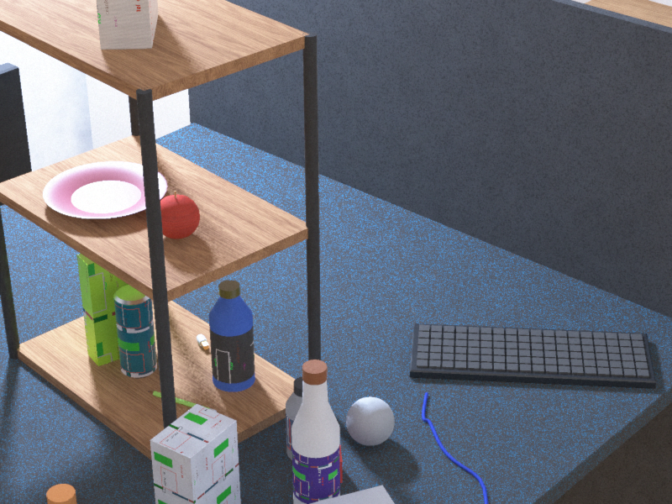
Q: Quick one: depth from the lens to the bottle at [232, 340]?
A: Roughly 2.01 metres.
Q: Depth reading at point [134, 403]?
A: About 2.03 metres from the camera.
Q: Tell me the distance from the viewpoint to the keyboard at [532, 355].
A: Its depth is about 2.13 metres.
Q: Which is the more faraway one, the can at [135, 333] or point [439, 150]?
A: Point [439, 150] is more distant.
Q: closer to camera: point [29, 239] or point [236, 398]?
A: Point [236, 398] is in front.
